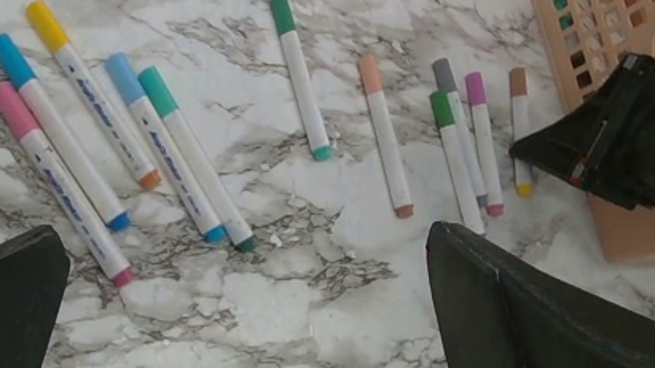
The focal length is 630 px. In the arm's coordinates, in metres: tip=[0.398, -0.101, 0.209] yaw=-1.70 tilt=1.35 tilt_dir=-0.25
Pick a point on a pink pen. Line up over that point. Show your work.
Pink pen: at (5, 96)
Spot straight below the gripper: (69, 349)
Error right in the picture ≈ -0.052 m
Error up in the picture ≈ 0.122 m
Picture right, in the arm's axes = (cos(yaw), sin(yaw)) = (cos(-1.70), sin(-1.70)) = (-0.129, -0.992)
Picture up, in the arm's axes = (-sin(yaw), cos(yaw)) = (0.992, -0.129)
Move = error right · picture right + error up · picture up = -0.052 · (-0.129, -0.992) + 0.122 · (0.992, -0.129) = (0.128, 0.036) m
Goal = tip + move = (0.398, -0.101) + (0.128, 0.036) = (0.526, -0.065) m
Length of the move = √(0.128² + 0.036²) = 0.133 m
Lined up before moving (within 0.02 m)? 0.133 ≥ 0.02, so no
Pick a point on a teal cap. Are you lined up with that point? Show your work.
Teal cap: at (158, 91)
Spot straight below the gripper: (69, 349)
Error right in the picture ≈ 0.029 m
Error up in the picture ≈ 0.147 m
Picture right, in the arm's axes = (cos(yaw), sin(yaw)) = (cos(-1.70), sin(-1.70)) = (-0.129, -0.992)
Picture up, in the arm's axes = (-sin(yaw), cos(yaw)) = (0.992, -0.129)
Move = error right · picture right + error up · picture up = 0.029 · (-0.129, -0.992) + 0.147 · (0.992, -0.129) = (0.142, -0.048) m
Goal = tip + move = (0.398, -0.101) + (0.142, -0.048) = (0.540, -0.149) m
Length of the move = √(0.142² + (-0.048)²) = 0.150 m
Lined up (within 0.02 m)? 0.150 ≥ 0.02, so no
